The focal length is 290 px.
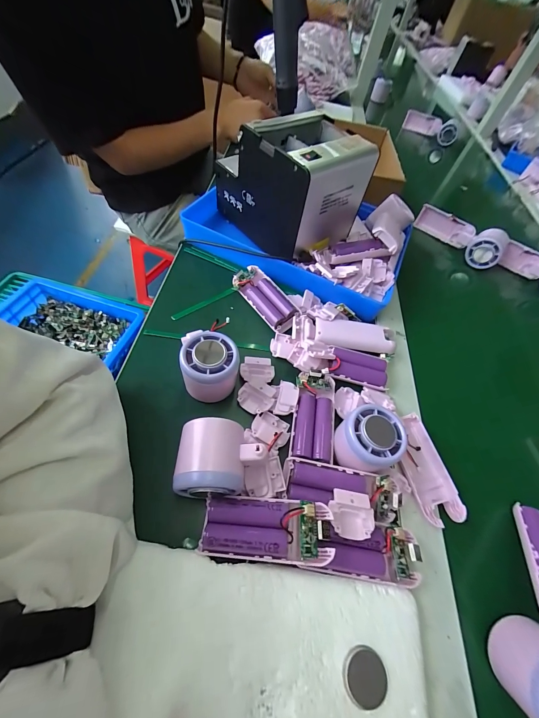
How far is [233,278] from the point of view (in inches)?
15.37

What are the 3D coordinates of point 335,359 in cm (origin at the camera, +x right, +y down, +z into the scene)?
(7.7, 0.1, 33.2)

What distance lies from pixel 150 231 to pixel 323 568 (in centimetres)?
80.2

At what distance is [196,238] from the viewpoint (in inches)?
16.27

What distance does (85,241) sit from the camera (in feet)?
4.739

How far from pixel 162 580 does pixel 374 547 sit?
0.552 ft

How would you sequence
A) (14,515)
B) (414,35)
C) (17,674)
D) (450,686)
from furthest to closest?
(414,35)
(450,686)
(14,515)
(17,674)

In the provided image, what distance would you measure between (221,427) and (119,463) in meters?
0.082

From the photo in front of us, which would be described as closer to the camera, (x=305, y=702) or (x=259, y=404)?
(x=305, y=702)

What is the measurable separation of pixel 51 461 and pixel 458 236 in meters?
0.671

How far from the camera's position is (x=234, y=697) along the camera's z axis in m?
0.186

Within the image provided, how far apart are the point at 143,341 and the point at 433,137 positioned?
3.377ft

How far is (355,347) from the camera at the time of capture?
359mm

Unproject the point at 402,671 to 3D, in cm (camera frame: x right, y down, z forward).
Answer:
(9.5, 22.2, 20.4)

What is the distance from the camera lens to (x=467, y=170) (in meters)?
1.038

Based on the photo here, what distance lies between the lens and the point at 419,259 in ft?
1.953

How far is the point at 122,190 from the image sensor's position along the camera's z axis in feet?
2.243

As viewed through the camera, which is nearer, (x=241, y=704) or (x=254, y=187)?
(x=241, y=704)

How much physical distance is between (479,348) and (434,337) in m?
0.109

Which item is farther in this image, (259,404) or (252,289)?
(252,289)

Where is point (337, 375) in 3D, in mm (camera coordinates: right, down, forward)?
(79, 19, 334)

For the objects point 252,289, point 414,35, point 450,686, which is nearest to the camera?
point 450,686

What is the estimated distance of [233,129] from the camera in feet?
2.375
